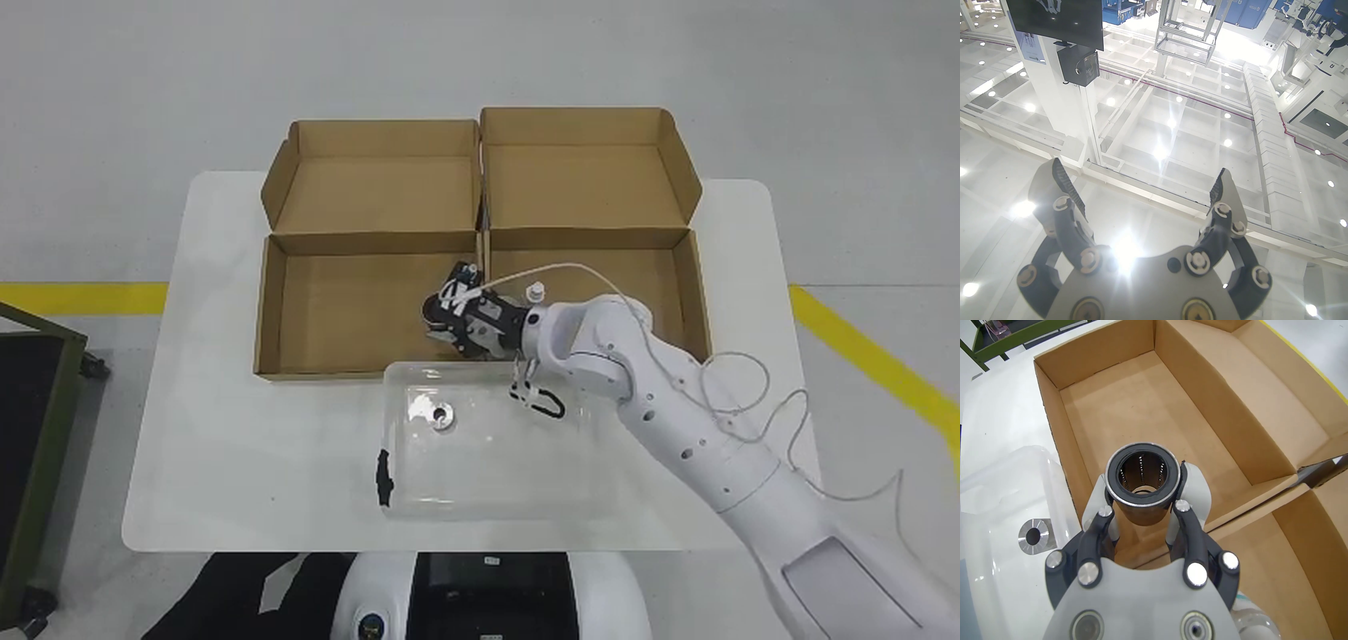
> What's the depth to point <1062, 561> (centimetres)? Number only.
6.5
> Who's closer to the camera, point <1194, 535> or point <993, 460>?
point <1194, 535>
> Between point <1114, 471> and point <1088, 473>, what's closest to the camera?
point <1114, 471>
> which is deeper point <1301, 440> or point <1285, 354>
point <1285, 354>
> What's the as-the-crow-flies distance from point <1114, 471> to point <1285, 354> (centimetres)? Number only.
39.9
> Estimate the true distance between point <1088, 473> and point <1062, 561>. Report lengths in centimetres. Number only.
16.1
